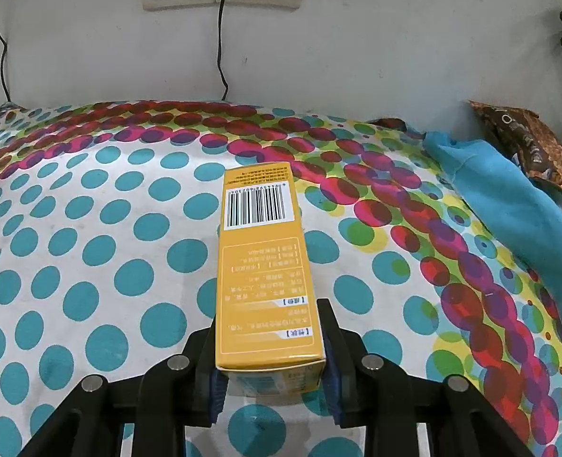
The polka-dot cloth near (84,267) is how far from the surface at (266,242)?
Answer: 0.126 m
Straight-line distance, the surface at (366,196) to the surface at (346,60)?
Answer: 0.162 m
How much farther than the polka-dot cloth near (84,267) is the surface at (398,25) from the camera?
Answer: 0.081 m
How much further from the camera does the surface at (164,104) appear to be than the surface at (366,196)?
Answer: 0.088 m
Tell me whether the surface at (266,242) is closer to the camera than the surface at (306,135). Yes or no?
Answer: yes
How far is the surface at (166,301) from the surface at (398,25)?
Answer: 0.317 m
